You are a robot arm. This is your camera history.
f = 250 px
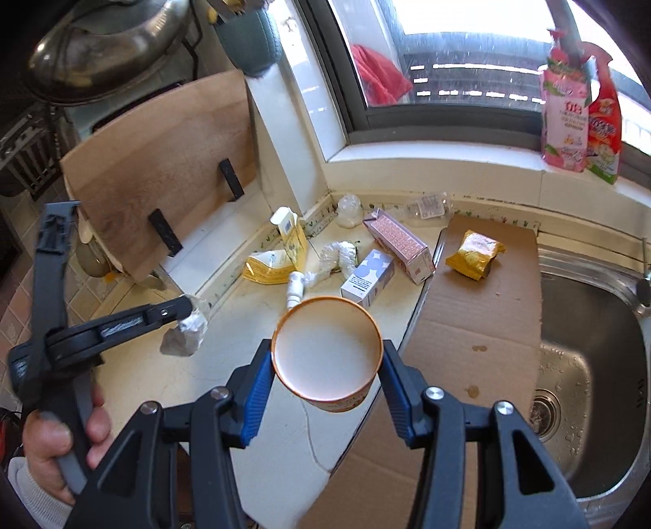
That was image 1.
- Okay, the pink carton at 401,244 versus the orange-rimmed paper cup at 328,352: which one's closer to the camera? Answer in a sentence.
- When the pink carton at 401,244 and the orange-rimmed paper cup at 328,352 are compared by distance to the camera, the closer is the orange-rimmed paper cup.
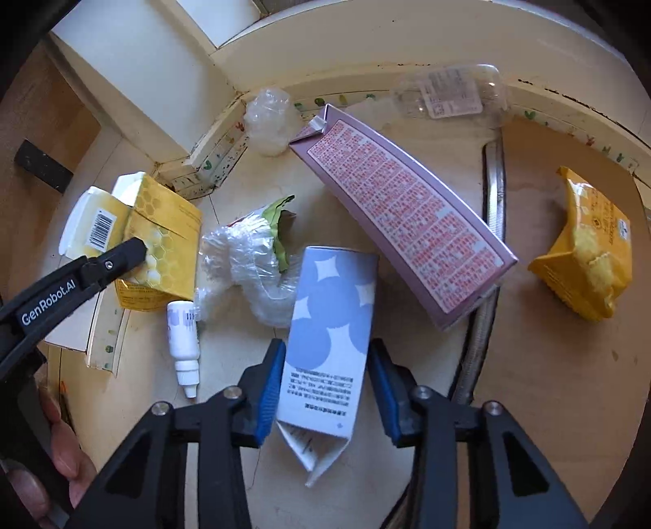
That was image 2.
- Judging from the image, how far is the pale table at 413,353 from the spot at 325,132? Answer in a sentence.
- The pale table at 413,353 and the spot at 325,132 are 0.127m apart.
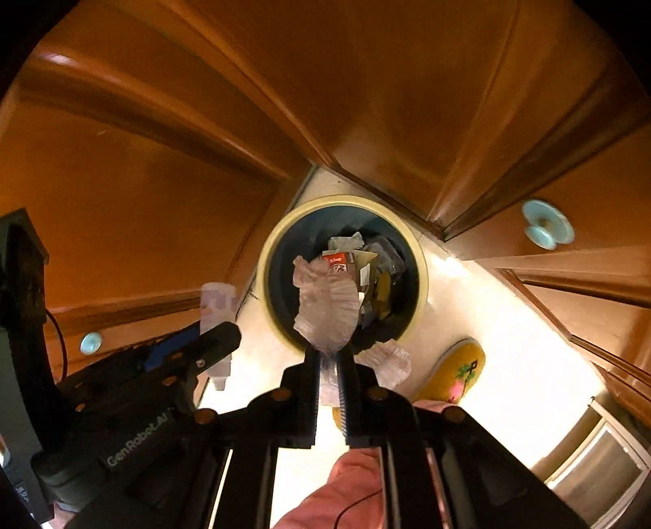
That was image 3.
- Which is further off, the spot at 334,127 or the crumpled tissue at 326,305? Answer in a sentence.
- Of the spot at 334,127 and the crumpled tissue at 326,305, the more distant from the viewpoint is the spot at 334,127.
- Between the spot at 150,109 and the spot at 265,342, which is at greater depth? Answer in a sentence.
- Given the spot at 150,109 and the spot at 265,342, the farther one from the lens is the spot at 265,342.
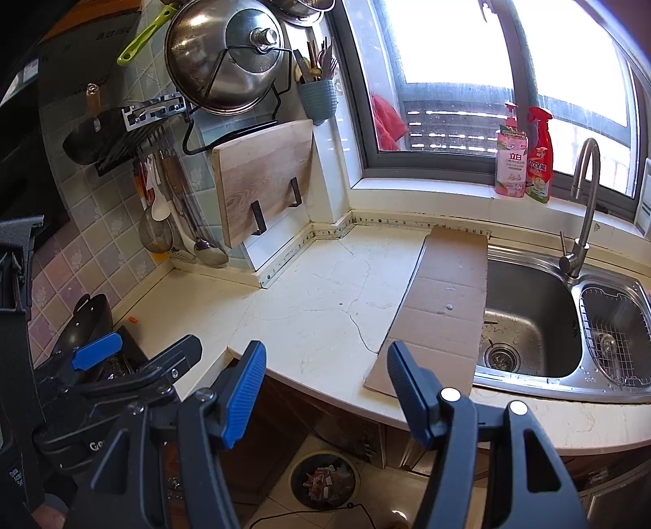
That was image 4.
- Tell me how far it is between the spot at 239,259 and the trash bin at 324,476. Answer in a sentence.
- The spot at 239,259 and the trash bin at 324,476 are 0.809m apart.
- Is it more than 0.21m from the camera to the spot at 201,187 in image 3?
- yes
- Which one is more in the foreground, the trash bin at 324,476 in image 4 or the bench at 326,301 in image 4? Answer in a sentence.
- Of the trash bin at 324,476 in image 4 and the bench at 326,301 in image 4, the camera is closer to the bench.
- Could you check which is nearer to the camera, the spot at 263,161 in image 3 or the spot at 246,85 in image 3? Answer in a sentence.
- Between the spot at 263,161 in image 3 and the spot at 246,85 in image 3, the one closer to the camera is the spot at 246,85 in image 3.
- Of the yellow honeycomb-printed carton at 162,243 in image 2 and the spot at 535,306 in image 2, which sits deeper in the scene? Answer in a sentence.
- Of the yellow honeycomb-printed carton at 162,243 in image 2 and the spot at 535,306 in image 2, the more remote from the camera is the yellow honeycomb-printed carton at 162,243 in image 2.
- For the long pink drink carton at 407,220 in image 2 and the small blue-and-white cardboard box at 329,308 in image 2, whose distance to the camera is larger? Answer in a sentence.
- Comparing the long pink drink carton at 407,220 in image 2 with the small blue-and-white cardboard box at 329,308 in image 2, the object at greater depth is the small blue-and-white cardboard box.
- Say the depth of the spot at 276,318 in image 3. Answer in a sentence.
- The range from the camera to the spot at 276,318 in image 3 is 0.369m.
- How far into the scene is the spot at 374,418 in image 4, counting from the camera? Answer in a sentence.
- Relative to the camera, the spot at 374,418 in image 4 sits at a depth of 0.336m.
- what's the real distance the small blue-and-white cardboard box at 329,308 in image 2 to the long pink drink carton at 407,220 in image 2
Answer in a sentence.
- In the real scene, the small blue-and-white cardboard box at 329,308 in image 2 and the long pink drink carton at 407,220 in image 2 are separated by 0.049m, point to point.
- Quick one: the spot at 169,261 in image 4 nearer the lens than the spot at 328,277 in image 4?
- no
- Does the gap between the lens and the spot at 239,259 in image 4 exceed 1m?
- no
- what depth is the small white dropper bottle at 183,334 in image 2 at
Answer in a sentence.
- In camera coordinates, the small white dropper bottle at 183,334 in image 2 has a depth of 0.153m.
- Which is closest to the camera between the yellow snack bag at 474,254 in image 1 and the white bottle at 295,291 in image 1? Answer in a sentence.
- Between the yellow snack bag at 474,254 in image 1 and the white bottle at 295,291 in image 1, the lens is nearest to the yellow snack bag.
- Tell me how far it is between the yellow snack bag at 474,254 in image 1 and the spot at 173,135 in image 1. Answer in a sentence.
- The distance separating the yellow snack bag at 474,254 in image 1 and the spot at 173,135 in image 1 is roughly 0.429m.
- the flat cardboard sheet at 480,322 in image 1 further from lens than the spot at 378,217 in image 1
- no
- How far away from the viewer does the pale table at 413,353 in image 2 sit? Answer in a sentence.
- The z-distance from the camera to the pale table at 413,353 in image 2 is 0.119m.
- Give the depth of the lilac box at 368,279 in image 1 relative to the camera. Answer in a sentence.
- The distance between the lens and the lilac box at 368,279 in image 1 is 0.319m.
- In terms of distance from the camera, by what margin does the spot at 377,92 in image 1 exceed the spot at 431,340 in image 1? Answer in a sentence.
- Relative to the camera, the spot at 377,92 in image 1 is deeper than the spot at 431,340 in image 1 by 0.419m.
